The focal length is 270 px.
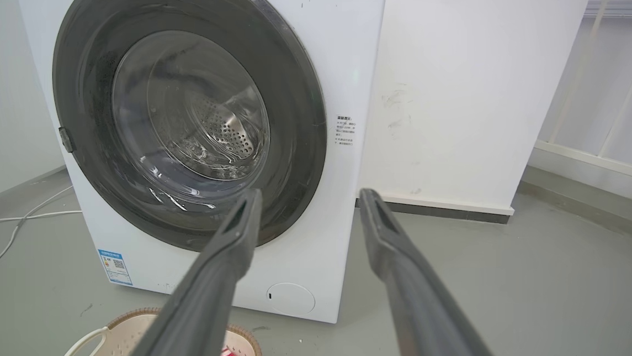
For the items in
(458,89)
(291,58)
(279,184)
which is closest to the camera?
(291,58)

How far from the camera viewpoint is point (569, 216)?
120.1 centimetres

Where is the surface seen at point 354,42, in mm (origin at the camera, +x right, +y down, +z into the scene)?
(53, -192, 388)

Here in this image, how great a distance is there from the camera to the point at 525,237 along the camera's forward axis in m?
1.055

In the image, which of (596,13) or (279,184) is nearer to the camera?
(279,184)

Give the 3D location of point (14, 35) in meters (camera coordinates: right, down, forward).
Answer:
(-1.153, -0.549, 0.934)

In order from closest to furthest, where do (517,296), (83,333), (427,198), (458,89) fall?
1. (83,333)
2. (517,296)
3. (458,89)
4. (427,198)

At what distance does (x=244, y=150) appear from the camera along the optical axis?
21.46 inches

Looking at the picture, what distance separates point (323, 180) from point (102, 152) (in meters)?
0.428

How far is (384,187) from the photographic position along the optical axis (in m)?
1.131

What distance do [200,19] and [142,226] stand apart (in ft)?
1.373

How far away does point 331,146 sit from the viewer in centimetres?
45.6

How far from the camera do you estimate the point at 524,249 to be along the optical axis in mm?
989

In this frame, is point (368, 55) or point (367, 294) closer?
point (368, 55)

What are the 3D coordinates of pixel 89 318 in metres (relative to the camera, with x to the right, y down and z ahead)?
(-0.573, 0.356, 0.639)

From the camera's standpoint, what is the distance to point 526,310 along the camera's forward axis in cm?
75.0

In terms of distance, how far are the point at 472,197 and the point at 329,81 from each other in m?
0.950

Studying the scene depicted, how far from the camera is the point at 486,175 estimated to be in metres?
1.061

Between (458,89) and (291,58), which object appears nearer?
(291,58)

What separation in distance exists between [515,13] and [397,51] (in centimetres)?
35.7

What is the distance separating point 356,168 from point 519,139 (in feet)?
2.795

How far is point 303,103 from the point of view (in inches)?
15.53

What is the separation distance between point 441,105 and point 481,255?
54.2 centimetres
